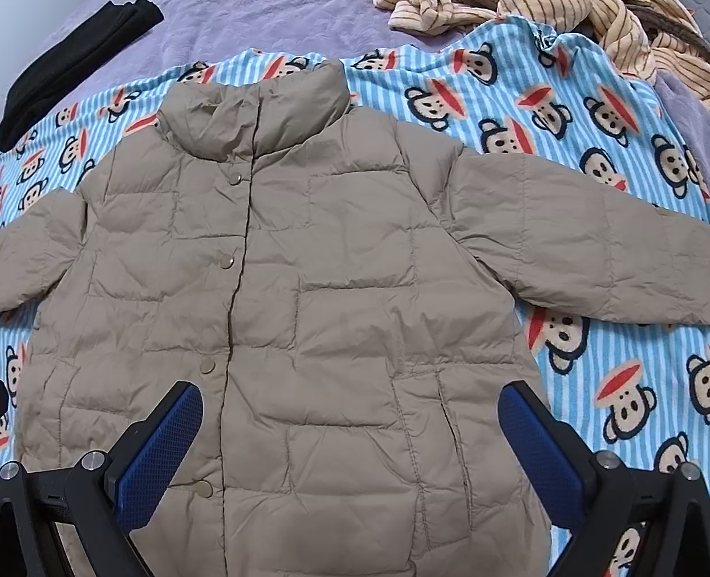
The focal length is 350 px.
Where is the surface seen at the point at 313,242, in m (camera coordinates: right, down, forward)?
(-0.039, -0.044, 0.325)

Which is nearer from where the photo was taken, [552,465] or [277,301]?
[552,465]

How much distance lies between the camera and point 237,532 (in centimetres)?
21.3

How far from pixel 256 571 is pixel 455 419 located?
203 mm

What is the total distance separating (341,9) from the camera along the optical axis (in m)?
0.505

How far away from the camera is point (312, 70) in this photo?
37.9 cm

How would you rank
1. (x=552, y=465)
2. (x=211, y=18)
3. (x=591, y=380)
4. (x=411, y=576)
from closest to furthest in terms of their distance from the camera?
(x=552, y=465)
(x=411, y=576)
(x=591, y=380)
(x=211, y=18)

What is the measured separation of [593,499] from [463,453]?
21.0 cm

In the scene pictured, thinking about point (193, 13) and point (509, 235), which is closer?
point (509, 235)

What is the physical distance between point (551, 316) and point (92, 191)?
54.6 cm

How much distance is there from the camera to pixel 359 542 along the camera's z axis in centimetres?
21.4

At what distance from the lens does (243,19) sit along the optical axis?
501 mm

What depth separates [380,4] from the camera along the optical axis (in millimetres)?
477

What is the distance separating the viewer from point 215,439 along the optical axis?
0.788 ft

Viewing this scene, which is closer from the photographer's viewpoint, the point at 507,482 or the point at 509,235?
the point at 507,482

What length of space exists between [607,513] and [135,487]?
0.108m

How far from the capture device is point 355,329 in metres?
0.281

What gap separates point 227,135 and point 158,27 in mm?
534

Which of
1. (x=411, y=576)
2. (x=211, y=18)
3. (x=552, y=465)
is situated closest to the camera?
(x=552, y=465)

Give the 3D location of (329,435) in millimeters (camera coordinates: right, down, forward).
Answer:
(-19, 110, 246)

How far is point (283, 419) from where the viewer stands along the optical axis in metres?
0.249

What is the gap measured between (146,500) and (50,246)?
42.6cm

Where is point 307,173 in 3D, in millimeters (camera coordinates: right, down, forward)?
(-51, -124, 358)
